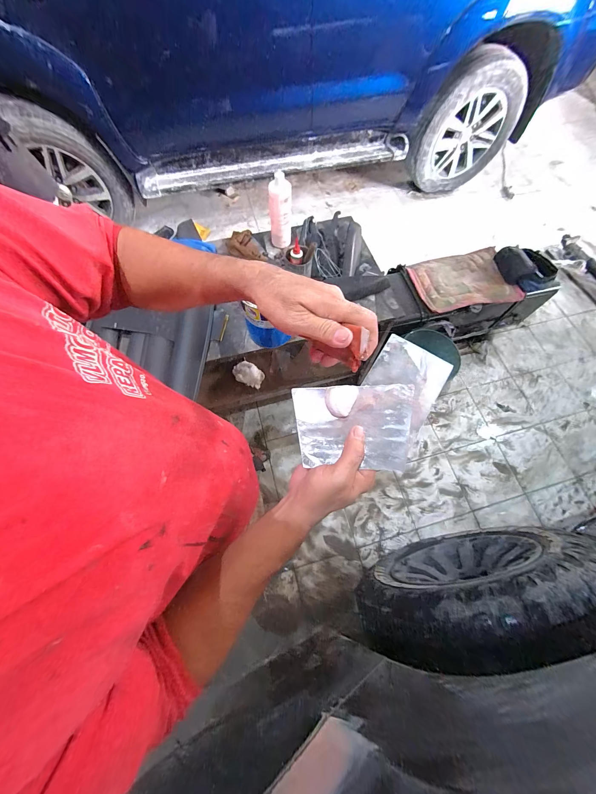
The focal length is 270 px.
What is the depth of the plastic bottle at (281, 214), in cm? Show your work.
Edge pixels: (280, 170), (280, 249)
Physical size: about 29.5 cm
Size in pixels = 249 - 170 = 79 px
Depth = focal length * physical size / size in pixels = 270 * 29.5 / 79 = 100.8 cm
